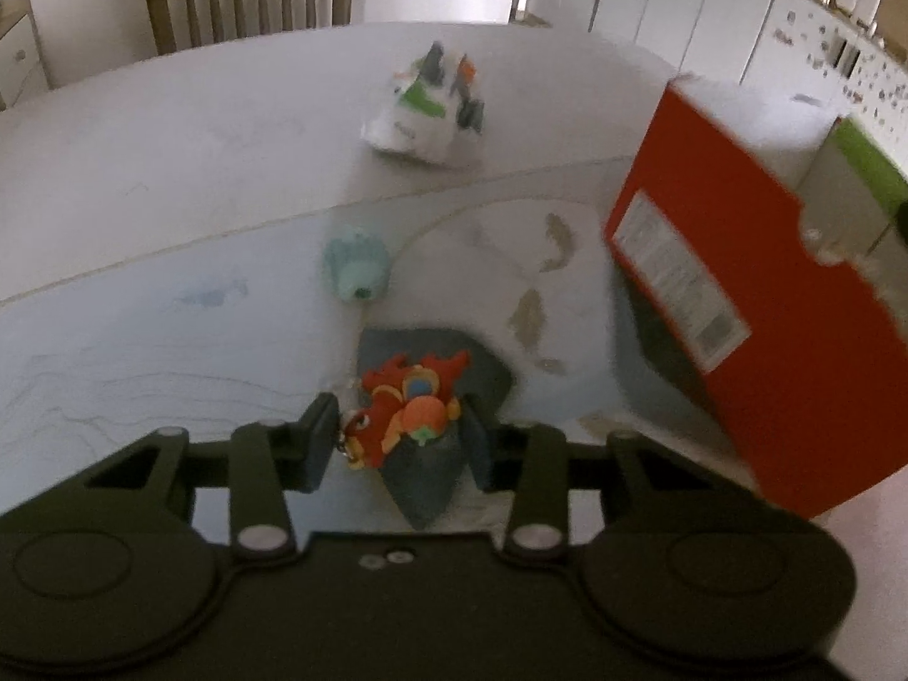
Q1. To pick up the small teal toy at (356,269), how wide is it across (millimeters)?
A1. Around 31 millimeters across.

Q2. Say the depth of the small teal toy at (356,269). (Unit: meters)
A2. Around 0.203 meters.

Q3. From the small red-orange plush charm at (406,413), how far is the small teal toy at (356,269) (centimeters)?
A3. Estimated: 8.5 centimeters.

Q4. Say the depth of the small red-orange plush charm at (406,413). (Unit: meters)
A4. It's about 0.135 meters away.

